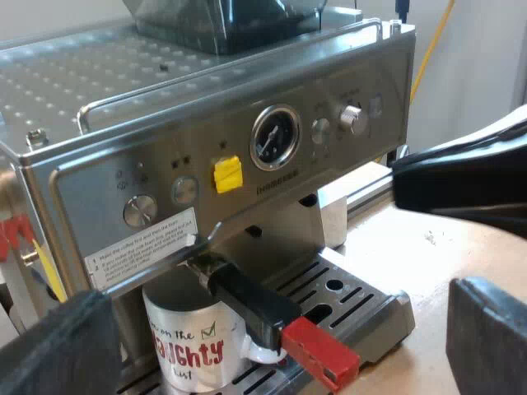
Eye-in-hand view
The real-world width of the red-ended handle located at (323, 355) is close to 2.4 centimeters.
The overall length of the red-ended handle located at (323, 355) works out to 4.9 centimeters.
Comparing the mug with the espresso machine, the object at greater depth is the mug.
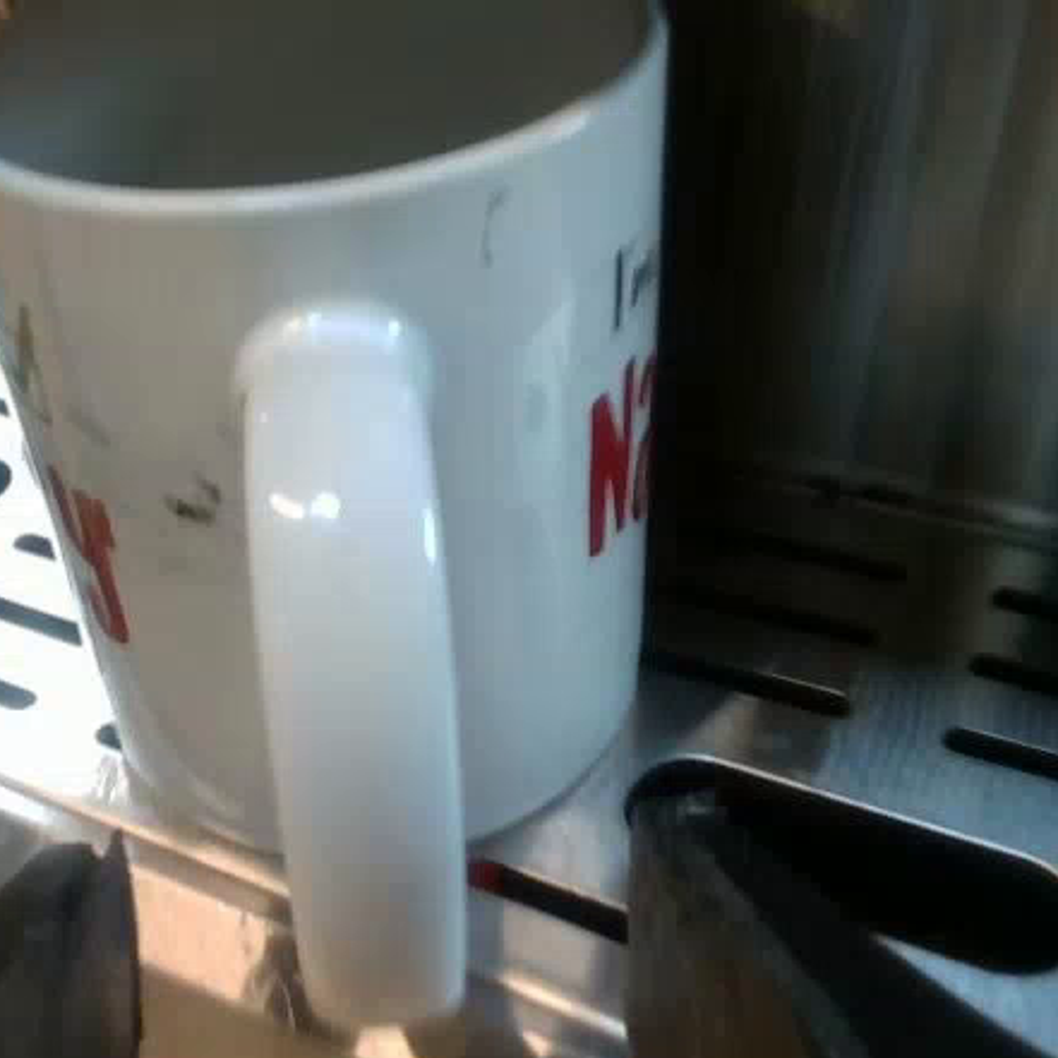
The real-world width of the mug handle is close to 1.7 centimeters.
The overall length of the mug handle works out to 6.8 centimeters.
